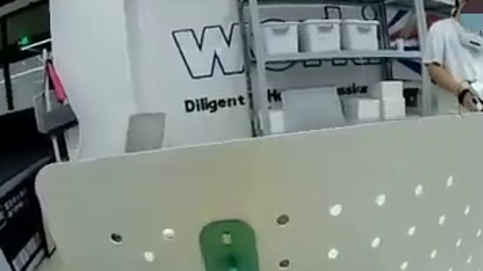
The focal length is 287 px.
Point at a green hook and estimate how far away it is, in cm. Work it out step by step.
Position in the image: (230, 248)
Endpoints: (204, 265), (257, 256)
Apparent size = √((257 - 204)² + (265 - 256)²) = 54 px
Physical size ≈ 2.4 cm
Depth = focal length · physical size / apparent size = 287 · 2.4 / 54 = 12.8 cm
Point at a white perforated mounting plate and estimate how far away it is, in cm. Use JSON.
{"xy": [401, 210], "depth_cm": 12.9}
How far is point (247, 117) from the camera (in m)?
2.560
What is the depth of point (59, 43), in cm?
198.1
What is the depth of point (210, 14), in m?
2.320
